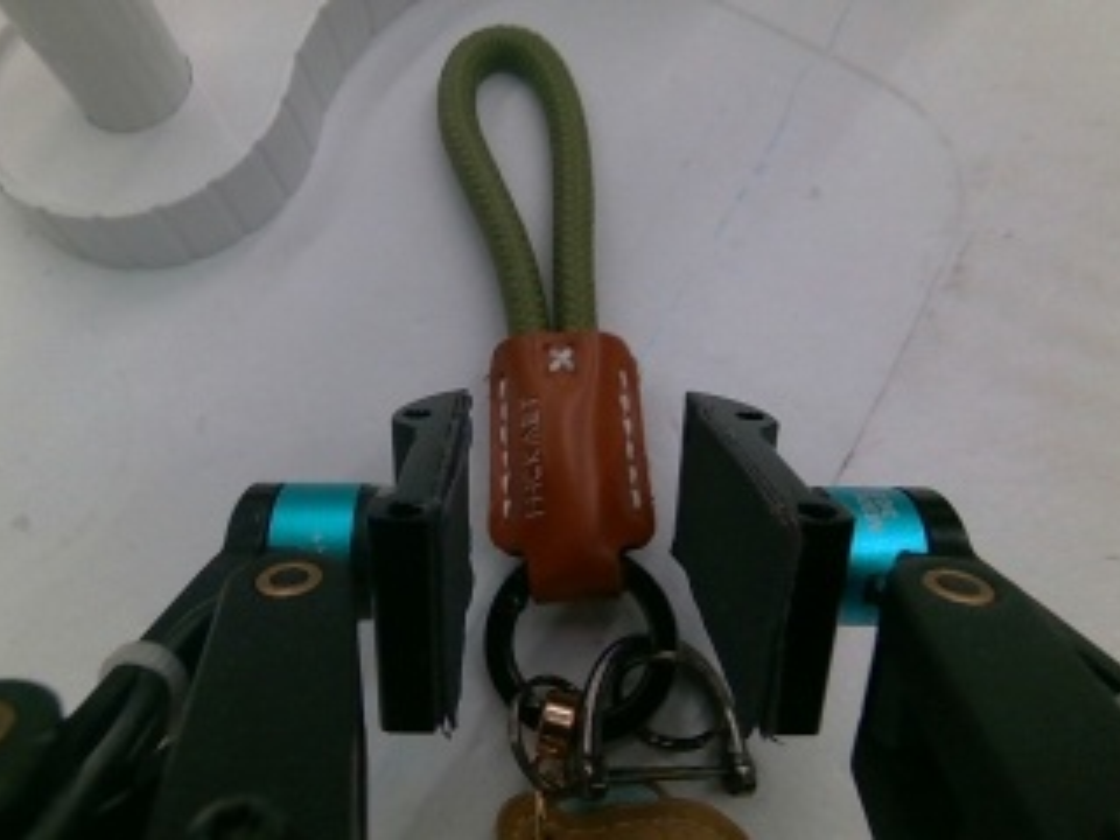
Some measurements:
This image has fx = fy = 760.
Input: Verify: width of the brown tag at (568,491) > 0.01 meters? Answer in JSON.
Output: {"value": true}
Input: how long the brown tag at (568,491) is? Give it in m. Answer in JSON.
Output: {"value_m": 0.040}
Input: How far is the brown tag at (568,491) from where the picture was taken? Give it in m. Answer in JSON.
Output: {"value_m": 0.110}
